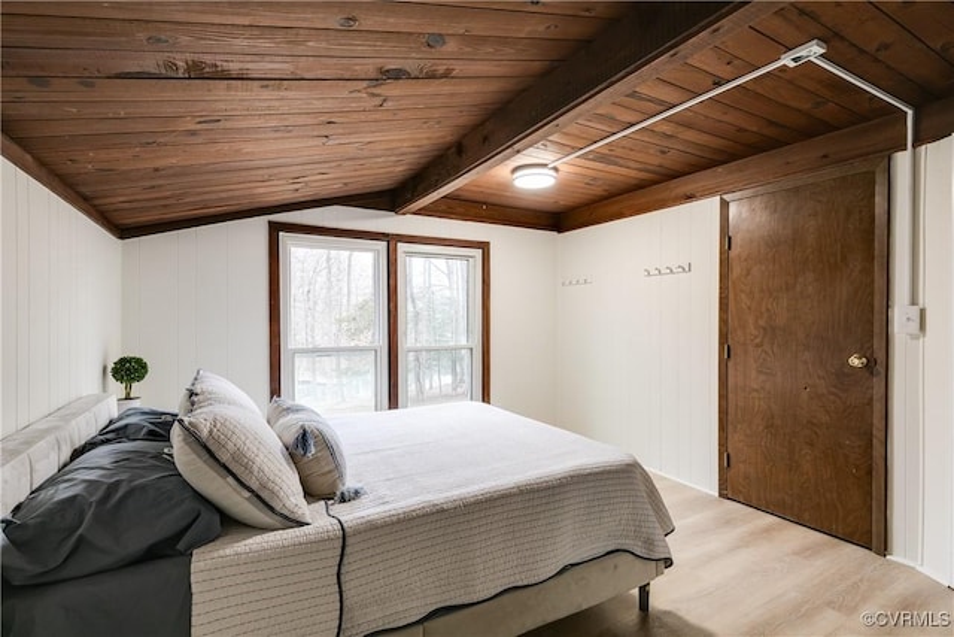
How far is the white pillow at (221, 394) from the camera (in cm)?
195.3
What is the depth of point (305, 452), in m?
1.797
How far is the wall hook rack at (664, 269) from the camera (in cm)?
379.1
